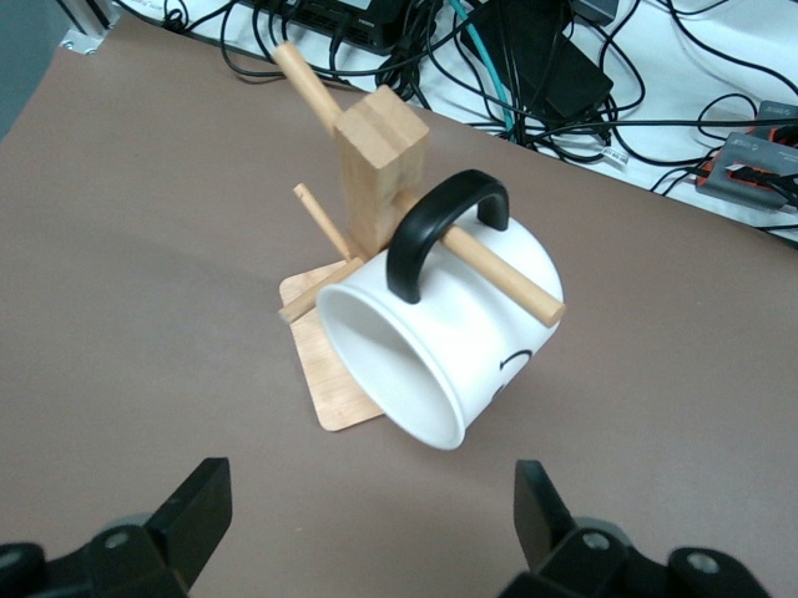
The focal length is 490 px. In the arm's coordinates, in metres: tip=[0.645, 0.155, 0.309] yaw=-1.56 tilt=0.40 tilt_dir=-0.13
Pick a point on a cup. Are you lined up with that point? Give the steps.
Cup: pixel (433, 355)
Where the gripper would land: (376, 467)
Error right in the image ≈ 0.024 m
Error up in the image ≈ 0.047 m
Image right, in the arm's axes = (cos(yaw), sin(yaw)) = (cos(-1.56), sin(-1.56)) = (0.011, -1.000)
Image up, in the arm's axes = (-sin(yaw), cos(yaw)) = (1.000, 0.011)
Move = error right · image right + error up · image up = 0.024 · (0.011, -1.000) + 0.047 · (1.000, 0.011) = (0.047, -0.023) m
Target = tip + move = (0.645, 0.155) + (0.047, -0.023) = (0.692, 0.132) m
Length of the move = √(0.047² + (-0.023)²) = 0.052 m
Lined up (within 0.02 m)? 0.052 ≥ 0.02, so no
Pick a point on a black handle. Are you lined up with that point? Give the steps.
Black handle: pixel (466, 189)
Where the gripper would land: (376, 467)
Error right in the image ≈ 0.036 m
Error up in the image ≈ 0.106 m
Image right, in the arm's axes = (cos(yaw), sin(yaw)) = (cos(-1.56), sin(-1.56)) = (0.011, -1.000)
Image up, in the arm's axes = (-sin(yaw), cos(yaw)) = (1.000, 0.011)
Move = error right · image right + error up · image up = 0.036 · (0.011, -1.000) + 0.106 · (1.000, 0.011) = (0.106, -0.035) m
Target = tip + move = (0.645, 0.155) + (0.106, -0.035) = (0.751, 0.120) m
Length of the move = √(0.106² + (-0.035)²) = 0.112 m
Lined up (within 0.02 m)? 0.112 ≥ 0.02, so no
